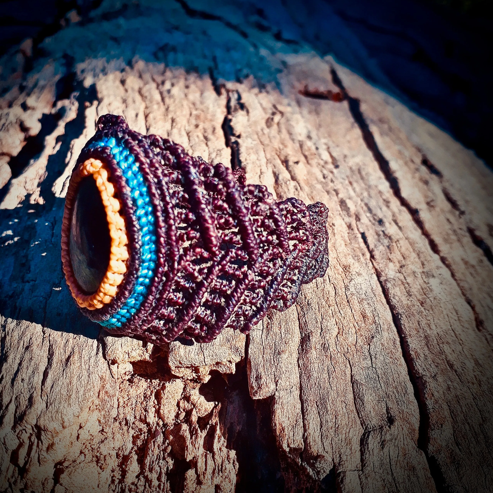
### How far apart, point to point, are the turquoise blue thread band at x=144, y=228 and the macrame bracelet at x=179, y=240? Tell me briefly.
approx 9 mm

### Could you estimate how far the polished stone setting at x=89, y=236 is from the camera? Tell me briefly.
Around 119 mm.

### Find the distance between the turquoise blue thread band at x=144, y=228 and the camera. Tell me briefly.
Maybe 111 mm.

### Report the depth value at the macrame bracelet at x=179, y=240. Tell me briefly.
It's about 113 mm away.

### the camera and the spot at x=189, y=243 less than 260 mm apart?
yes

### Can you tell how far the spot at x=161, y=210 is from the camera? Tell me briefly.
111 mm.

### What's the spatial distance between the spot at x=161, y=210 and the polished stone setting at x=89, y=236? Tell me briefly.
About 21 mm apart.

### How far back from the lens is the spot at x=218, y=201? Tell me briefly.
The depth is 117 mm.

